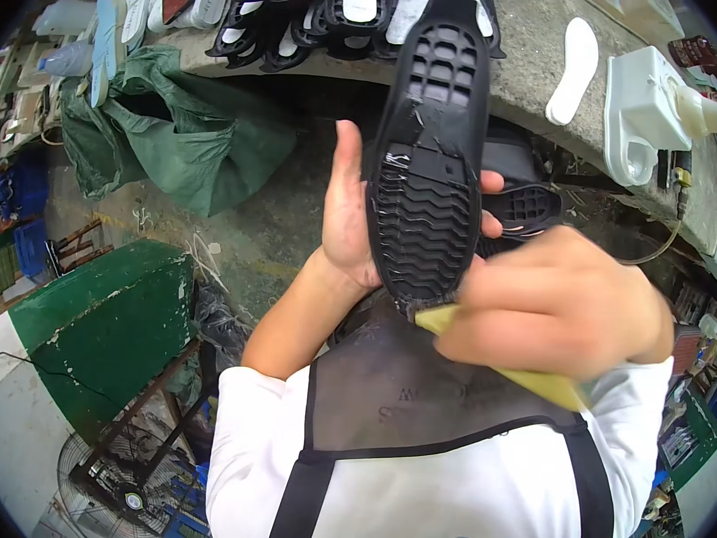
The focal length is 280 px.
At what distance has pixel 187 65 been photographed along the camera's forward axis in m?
0.287

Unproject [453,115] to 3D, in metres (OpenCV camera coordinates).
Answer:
(0.067, -0.110, 0.166)

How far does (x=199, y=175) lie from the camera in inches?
20.52

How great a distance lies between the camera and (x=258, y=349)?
298 mm

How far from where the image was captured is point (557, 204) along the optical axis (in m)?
0.310

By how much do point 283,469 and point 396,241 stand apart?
199 mm

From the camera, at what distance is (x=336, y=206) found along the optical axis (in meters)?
0.193

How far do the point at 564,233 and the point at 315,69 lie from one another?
34.5 cm

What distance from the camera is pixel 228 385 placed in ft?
0.900

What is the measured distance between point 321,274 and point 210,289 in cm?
122.8

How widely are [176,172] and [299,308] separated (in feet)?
1.705

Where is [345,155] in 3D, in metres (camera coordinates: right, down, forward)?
(-0.009, -0.079, 0.181)

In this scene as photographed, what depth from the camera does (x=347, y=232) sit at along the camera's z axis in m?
0.198

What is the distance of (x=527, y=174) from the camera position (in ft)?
1.077

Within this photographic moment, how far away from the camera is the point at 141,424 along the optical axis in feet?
3.592

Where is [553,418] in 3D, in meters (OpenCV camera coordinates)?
(0.162, 0.122, 0.160)

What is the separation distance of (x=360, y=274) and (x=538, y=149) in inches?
38.29
